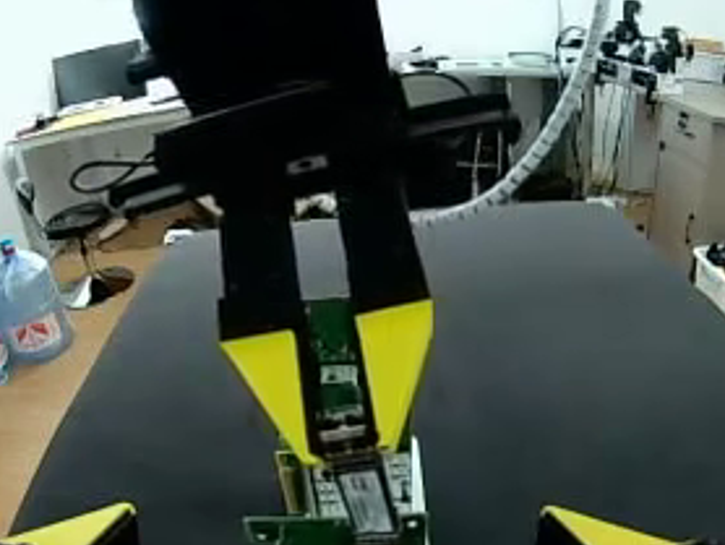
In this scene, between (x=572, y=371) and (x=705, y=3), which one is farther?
(x=705, y=3)

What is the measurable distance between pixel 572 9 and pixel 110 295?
9.342 ft

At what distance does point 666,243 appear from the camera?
6.728ft

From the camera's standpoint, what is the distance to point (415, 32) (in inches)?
110.11

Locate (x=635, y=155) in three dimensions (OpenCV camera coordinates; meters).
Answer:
(1.289, -0.571, 2.334)

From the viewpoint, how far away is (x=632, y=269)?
2.028ft

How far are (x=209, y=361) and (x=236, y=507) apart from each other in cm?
19.1

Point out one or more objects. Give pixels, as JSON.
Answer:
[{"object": "network port", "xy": [355, 507]}]

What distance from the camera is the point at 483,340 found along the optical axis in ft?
1.701

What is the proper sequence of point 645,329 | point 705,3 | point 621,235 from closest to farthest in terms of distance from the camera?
point 645,329 < point 621,235 < point 705,3

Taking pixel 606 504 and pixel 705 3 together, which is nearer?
pixel 606 504

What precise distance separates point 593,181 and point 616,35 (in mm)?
828

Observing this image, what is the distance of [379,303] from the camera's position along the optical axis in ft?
0.576

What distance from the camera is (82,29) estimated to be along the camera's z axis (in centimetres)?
277.5

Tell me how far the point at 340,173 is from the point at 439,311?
404 mm

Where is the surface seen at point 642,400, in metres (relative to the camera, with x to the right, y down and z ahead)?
(0.241, 0.105, 0.417)

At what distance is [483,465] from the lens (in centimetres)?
37.6

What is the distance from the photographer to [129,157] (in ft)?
10.117
